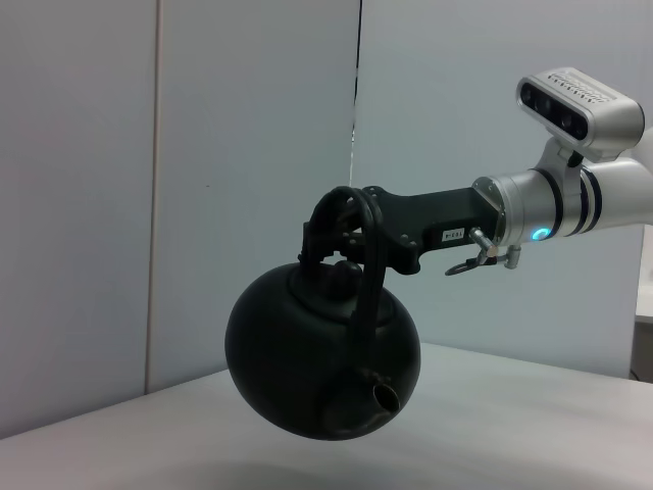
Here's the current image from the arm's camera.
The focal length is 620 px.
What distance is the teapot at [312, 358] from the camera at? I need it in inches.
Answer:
14.1 inches
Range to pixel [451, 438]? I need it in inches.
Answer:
21.4 inches
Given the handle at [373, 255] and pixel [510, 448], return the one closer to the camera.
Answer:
The handle at [373, 255]
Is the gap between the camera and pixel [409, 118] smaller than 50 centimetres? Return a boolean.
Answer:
False
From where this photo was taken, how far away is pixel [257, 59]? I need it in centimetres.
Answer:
73.5 centimetres
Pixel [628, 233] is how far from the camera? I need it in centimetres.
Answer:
78.8 centimetres
